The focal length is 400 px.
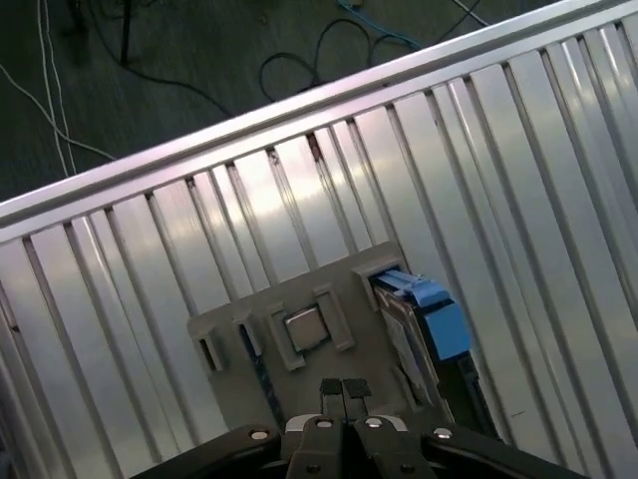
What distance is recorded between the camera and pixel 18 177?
3.893ft

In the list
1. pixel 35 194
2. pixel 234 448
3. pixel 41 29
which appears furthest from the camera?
pixel 41 29

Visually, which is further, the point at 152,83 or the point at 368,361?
the point at 152,83

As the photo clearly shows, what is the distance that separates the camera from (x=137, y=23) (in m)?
1.19

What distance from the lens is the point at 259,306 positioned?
1.182 ft

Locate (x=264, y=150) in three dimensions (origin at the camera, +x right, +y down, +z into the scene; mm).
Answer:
(-49, -88, 370)

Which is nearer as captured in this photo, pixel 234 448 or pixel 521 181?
pixel 234 448

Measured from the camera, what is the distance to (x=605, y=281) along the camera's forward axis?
0.38m

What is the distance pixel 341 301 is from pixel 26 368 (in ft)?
0.98

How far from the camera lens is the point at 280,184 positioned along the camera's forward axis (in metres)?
0.37

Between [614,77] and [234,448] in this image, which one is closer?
[234,448]

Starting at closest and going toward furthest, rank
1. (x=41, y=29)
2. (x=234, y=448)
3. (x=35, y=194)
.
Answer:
(x=234, y=448), (x=35, y=194), (x=41, y=29)

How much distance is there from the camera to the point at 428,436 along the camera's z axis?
10.9cm

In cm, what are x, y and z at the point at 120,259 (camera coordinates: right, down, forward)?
(-18.3, 1.5, 36.6)

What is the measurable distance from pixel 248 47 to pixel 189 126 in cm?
30.1

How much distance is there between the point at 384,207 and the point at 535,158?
0.514 ft

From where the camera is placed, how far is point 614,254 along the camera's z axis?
1.257ft

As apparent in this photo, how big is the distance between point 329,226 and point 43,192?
0.27 meters

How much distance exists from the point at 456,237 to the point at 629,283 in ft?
0.59

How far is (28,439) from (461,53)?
54.4 cm

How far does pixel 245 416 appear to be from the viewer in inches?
14.25

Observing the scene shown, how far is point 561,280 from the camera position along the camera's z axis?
0.38 meters

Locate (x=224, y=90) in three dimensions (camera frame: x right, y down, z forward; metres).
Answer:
(-0.281, -0.469, 1.204)
